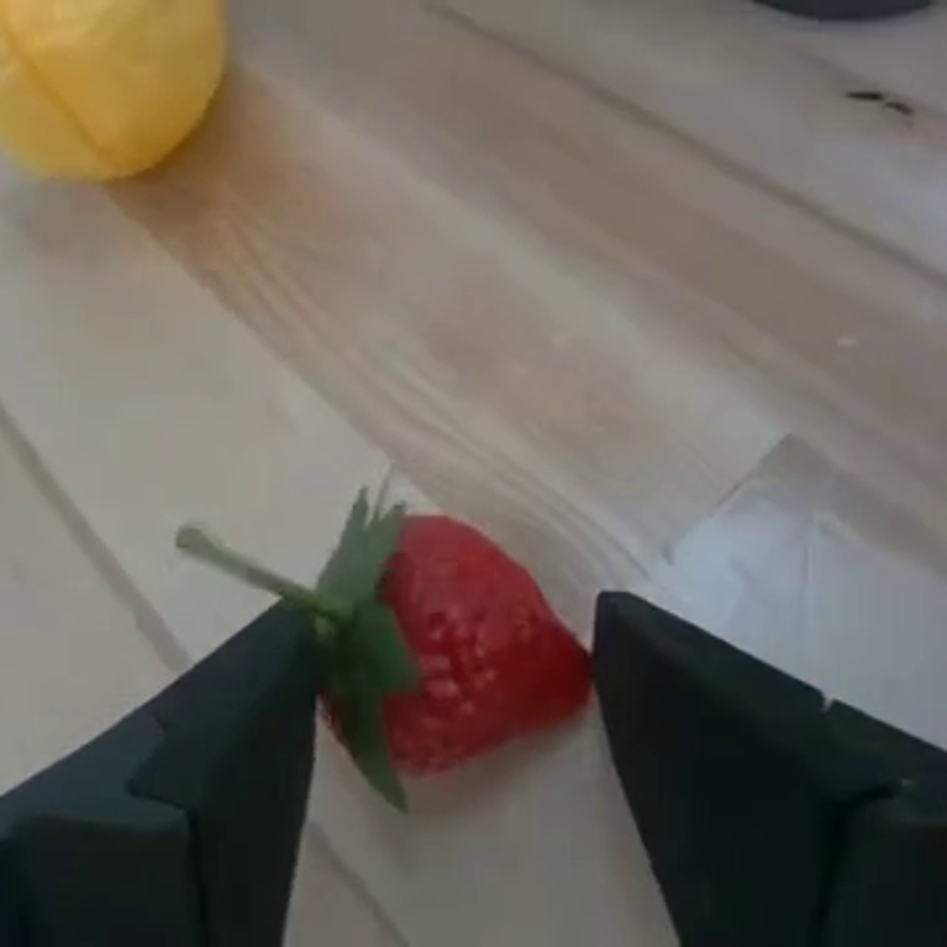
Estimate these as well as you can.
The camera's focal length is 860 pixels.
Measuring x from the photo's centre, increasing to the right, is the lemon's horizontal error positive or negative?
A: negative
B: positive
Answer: A
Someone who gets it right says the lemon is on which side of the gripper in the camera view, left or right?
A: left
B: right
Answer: A
